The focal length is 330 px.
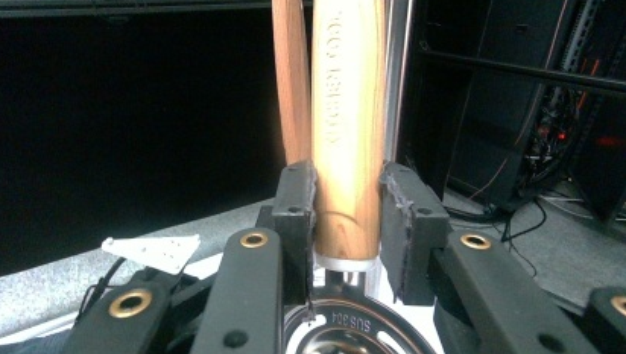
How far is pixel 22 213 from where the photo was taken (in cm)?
108.8

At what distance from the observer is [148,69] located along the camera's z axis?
1.050 meters

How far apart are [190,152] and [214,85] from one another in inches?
10.90

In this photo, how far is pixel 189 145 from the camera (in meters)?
1.259

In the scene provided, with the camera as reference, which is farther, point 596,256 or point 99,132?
point 596,256

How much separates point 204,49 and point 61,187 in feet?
2.209

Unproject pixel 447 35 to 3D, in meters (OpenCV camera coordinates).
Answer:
(0.533, -0.561, 1.299)

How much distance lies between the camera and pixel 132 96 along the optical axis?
42.25 inches

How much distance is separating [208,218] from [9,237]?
0.678 metres

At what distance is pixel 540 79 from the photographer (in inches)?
38.08

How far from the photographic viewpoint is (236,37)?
3.719ft

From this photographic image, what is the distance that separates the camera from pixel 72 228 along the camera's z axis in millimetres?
1200

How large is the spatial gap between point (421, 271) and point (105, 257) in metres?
1.680

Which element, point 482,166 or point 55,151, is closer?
point 55,151

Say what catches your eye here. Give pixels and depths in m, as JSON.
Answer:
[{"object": "wooden-handled utensil", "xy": [348, 122], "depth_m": 0.092}]

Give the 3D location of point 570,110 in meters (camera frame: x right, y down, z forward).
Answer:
(1.283, -0.333, 1.632)

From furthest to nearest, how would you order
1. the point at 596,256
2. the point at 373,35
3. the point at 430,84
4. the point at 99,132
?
the point at 596,256 → the point at 430,84 → the point at 99,132 → the point at 373,35

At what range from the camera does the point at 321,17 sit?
9.2 centimetres
